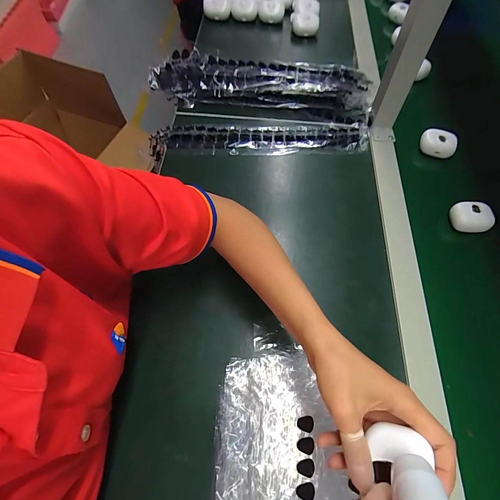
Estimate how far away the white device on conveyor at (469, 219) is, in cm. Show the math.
Endpoints: (448, 217), (495, 217)
Physical span ~ 7.2 cm
Span in the image = 495 - 448 = 47 px
Focal length ~ 280 px
Depth = focal length * physical span / span in the image = 280 * 7.2 / 47 = 42.9 cm
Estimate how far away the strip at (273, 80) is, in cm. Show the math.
Endpoints: (149, 73), (369, 87)
Physical span ~ 39.8 cm
Span in the image = sqrt((369 - 149)**2 + (87 - 73)**2) = 220 px
Depth = focal length * physical span / span in the image = 280 * 39.8 / 220 = 50.7 cm
